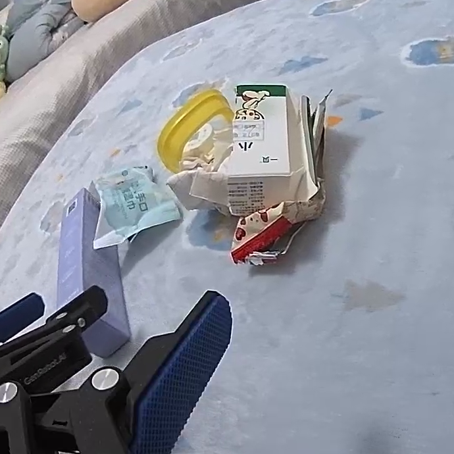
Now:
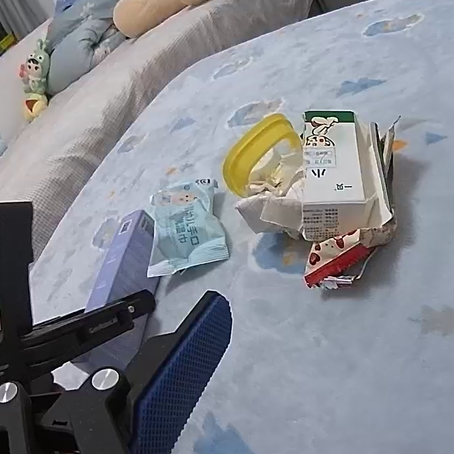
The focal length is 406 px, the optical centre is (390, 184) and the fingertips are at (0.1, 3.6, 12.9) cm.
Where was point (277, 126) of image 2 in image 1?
[212, 101]
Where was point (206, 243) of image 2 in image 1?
[155, 208]
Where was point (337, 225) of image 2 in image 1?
[262, 198]
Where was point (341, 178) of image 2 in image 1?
[267, 151]
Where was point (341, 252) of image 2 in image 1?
[265, 226]
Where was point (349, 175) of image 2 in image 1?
[276, 148]
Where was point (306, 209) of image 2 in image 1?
[231, 182]
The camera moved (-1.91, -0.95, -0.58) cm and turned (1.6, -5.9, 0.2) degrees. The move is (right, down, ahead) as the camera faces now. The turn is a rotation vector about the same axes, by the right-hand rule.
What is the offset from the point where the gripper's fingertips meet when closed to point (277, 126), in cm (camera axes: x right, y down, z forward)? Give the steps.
In image 1: (212, 101)
Lens distortion: too large to triangulate
Depth by eye ≈ 29.6 cm
Right of the camera ≈ -8.5 cm
Down from the camera ≈ -4.4 cm
Offset = (right, down, depth) - fingertips = (-8.5, -4.4, 29.6) - (0.1, 3.6, 12.9) = (-8.6, -8.0, 16.7) cm
If I closed now, would that point be between the fingertips? no
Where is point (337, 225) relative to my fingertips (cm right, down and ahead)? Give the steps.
In image 1: (262, 198)
Lens distortion: too large to triangulate
Depth by eye ≈ 23.5 cm
Right of the camera = (x - centre x) × depth / focal length = (337 - 390) × 23.5 / 406 = -3.1 cm
Down from the camera = (y - centre y) × depth / focal length = (225 - 184) × 23.5 / 406 = 2.4 cm
Offset = (right, down, depth) - fingertips = (-3.1, 2.4, 23.5) - (0.1, 3.6, 12.9) = (-3.2, -1.2, 10.6) cm
If I closed now, would that point be between the fingertips? no
